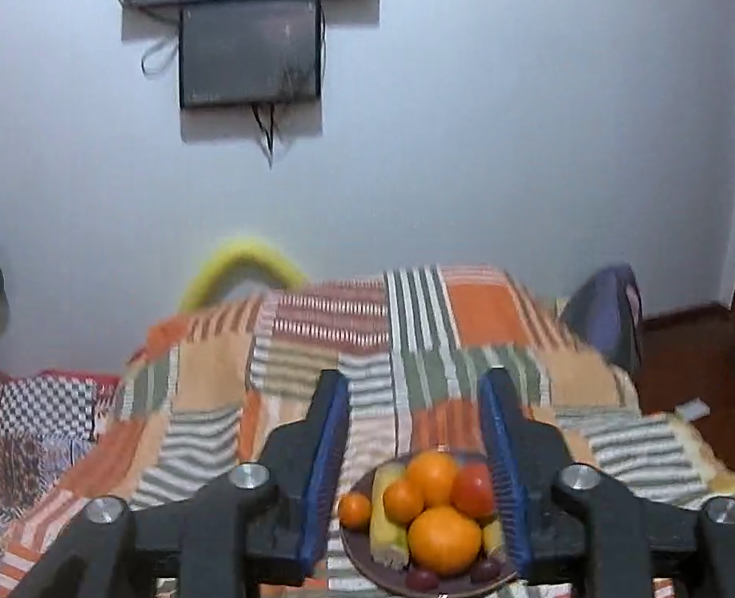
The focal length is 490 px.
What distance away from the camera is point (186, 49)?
44.42 inches

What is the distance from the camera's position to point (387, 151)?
1.414 meters

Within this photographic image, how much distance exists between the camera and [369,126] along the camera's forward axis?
4.513 ft

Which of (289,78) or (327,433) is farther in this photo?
(289,78)

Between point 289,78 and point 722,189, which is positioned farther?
point 722,189

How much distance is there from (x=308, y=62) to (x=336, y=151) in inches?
11.03

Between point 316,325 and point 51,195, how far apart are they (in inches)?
42.82

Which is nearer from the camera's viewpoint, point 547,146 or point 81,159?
point 81,159

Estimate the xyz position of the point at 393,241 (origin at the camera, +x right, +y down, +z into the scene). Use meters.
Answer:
(0.080, -0.178, 1.527)

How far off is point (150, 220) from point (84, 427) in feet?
2.414

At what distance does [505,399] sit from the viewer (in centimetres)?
10.3

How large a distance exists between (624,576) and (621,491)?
1.9 centimetres

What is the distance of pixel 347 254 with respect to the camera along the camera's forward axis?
151.5 cm

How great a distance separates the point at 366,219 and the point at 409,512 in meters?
1.163

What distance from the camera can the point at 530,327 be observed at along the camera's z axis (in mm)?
773

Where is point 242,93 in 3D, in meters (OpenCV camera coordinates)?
(-0.342, -0.537, 1.204)

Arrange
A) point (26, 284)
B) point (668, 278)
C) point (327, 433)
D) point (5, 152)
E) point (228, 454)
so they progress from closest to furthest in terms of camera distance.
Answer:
point (327, 433), point (228, 454), point (5, 152), point (26, 284), point (668, 278)

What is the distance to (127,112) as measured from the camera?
122.3cm

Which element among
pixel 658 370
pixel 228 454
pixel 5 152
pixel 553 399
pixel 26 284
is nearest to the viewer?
pixel 228 454

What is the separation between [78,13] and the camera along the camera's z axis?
107.2 cm

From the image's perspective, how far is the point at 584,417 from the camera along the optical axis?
0.618 metres

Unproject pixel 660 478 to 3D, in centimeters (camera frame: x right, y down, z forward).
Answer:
(31.3, 20.4, 44.6)

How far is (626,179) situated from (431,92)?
0.824 metres
